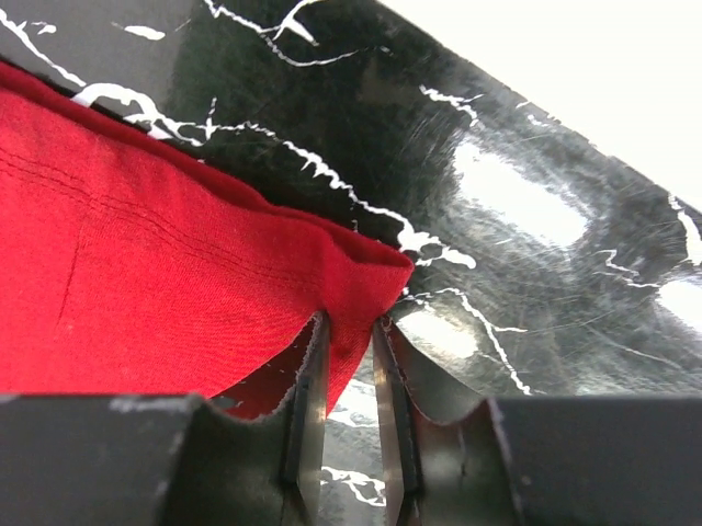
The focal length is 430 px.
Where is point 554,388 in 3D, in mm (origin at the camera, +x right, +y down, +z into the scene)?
(74, 45, 158)

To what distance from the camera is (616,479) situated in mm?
30

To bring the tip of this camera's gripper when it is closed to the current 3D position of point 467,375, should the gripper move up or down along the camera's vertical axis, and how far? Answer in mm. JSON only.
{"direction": "down", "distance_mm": 21}

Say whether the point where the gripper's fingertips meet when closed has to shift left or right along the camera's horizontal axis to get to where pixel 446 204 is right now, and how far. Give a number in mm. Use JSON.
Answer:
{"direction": "right", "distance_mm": 29}

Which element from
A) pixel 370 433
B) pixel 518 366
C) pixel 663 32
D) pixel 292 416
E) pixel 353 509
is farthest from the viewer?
pixel 353 509

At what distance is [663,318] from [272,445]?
0.453ft

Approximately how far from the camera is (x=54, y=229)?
143 millimetres

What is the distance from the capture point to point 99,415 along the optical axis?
34mm

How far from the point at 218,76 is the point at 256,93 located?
11mm

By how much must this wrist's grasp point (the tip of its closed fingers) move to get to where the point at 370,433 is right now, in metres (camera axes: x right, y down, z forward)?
(0.008, 0.049, 0.028)

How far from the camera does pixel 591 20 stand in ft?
0.345

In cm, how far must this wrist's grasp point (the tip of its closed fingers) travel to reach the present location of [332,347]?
1.2

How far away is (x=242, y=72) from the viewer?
118mm

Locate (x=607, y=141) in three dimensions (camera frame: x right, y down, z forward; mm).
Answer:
(69, -35, 117)

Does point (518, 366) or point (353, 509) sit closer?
point (518, 366)

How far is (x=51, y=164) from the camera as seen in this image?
0.131 metres

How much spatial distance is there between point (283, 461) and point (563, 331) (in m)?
0.112

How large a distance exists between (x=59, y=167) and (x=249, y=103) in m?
0.064

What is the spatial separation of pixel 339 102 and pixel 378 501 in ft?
0.569

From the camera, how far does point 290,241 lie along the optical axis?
0.137 meters

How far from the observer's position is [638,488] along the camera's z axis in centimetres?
3.0

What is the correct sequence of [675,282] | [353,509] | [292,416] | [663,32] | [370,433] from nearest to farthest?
1. [292,416]
2. [663,32]
3. [675,282]
4. [370,433]
5. [353,509]

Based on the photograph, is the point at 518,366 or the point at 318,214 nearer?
the point at 318,214

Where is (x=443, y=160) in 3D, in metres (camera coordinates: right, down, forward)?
(0.025, -0.031, 0.124)

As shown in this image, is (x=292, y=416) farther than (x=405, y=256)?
No

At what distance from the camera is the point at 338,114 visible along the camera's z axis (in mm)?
121

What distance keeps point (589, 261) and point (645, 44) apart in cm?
6.1
